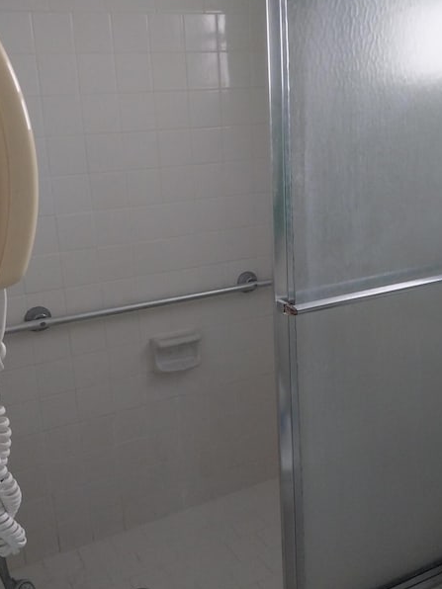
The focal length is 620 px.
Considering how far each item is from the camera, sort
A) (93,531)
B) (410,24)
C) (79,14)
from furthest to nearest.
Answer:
(93,531) > (79,14) > (410,24)

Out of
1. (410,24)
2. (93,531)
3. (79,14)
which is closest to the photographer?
(410,24)

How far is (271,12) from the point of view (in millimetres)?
1212

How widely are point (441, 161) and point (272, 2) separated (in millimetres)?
592

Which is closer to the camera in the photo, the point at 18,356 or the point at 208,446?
the point at 18,356

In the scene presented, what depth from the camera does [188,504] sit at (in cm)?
248

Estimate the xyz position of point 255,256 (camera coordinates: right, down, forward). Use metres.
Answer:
(0.13, -0.15, 2.38)

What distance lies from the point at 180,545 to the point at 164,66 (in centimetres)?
170

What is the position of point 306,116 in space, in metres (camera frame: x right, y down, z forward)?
(0.18, -0.38, 1.32)

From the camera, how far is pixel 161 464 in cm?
239

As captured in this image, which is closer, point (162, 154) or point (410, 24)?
point (410, 24)

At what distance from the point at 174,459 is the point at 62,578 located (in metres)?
0.56

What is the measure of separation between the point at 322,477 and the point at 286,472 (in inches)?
4.8

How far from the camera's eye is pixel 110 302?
2.17 meters

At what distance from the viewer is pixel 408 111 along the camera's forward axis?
1.43 m

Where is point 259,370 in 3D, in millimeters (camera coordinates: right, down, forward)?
(157, 307, 2511)

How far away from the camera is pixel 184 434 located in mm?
2413

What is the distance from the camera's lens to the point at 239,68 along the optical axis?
86.7 inches

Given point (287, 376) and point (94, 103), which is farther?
point (94, 103)

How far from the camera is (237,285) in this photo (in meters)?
2.36

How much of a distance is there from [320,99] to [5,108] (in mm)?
830

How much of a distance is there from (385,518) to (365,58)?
120 cm

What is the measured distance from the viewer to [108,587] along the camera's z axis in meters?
2.09
